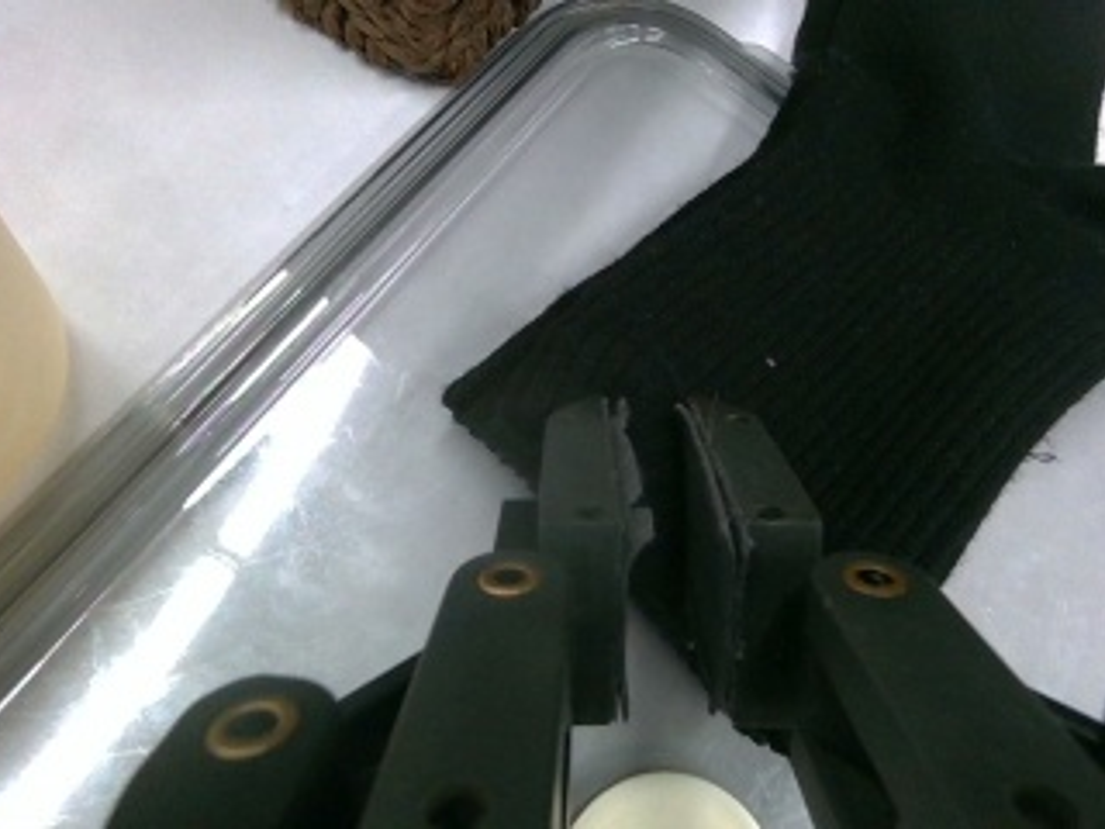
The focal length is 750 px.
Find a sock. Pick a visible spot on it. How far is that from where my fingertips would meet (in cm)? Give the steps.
Where the fingertips would meet: pixel (637, 464), depth ~ 11.4 cm
Sock: pixel (916, 312), depth ~ 13.2 cm
Ahead = object depth - fingertip depth = 13.2 - 11.4 = 1.8 cm
Right of the fingertips ~ 5.1 cm
Down from the fingertips ~ -2.6 cm
Total distance = sqrt(ahead**2 + right**2 + down**2) = sqrt(1.8**2 + 5.1**2 + (-2.6)**2) = 6.0 cm
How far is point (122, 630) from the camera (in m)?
0.101
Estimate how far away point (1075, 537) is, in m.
0.148
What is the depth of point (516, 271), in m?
0.136
